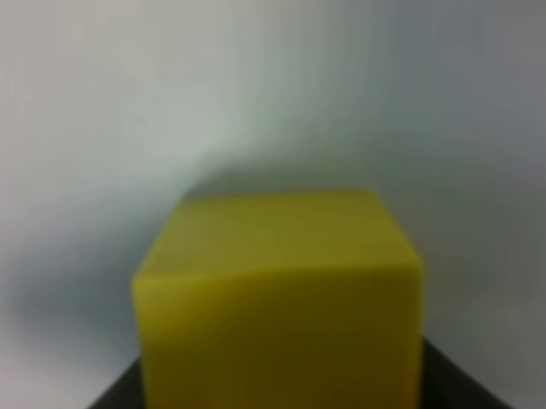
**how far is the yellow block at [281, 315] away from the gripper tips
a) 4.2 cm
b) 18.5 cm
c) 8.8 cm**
a

